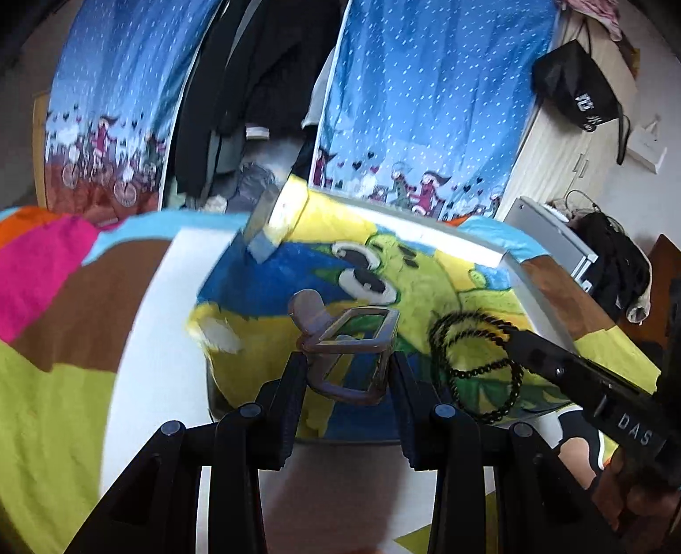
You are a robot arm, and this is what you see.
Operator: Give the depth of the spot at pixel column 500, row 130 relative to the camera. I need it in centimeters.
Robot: The camera is 63 cm from the spot at pixel column 500, row 130.
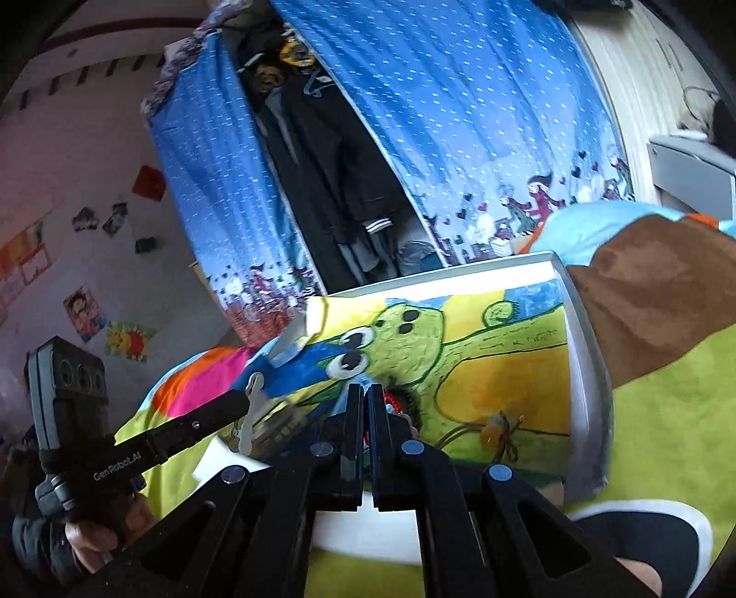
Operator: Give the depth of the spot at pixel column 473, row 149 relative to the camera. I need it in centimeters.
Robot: The camera is 60 cm from the spot at pixel column 473, row 149.
